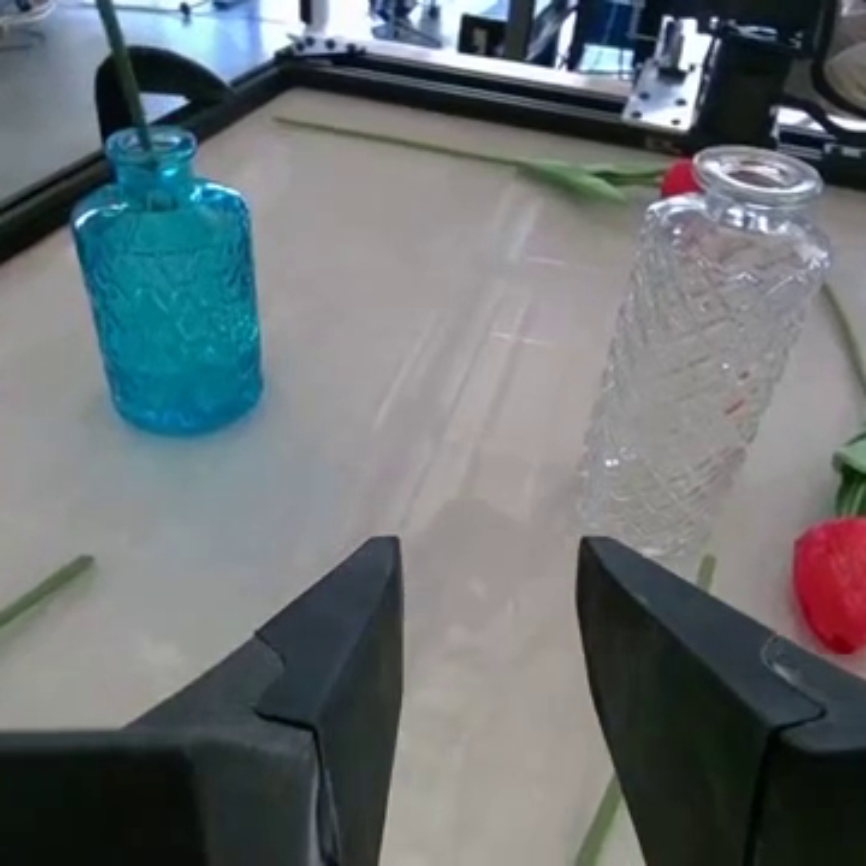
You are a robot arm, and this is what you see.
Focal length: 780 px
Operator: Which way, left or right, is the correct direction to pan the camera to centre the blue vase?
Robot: left
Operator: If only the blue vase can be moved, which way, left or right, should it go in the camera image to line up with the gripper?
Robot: right
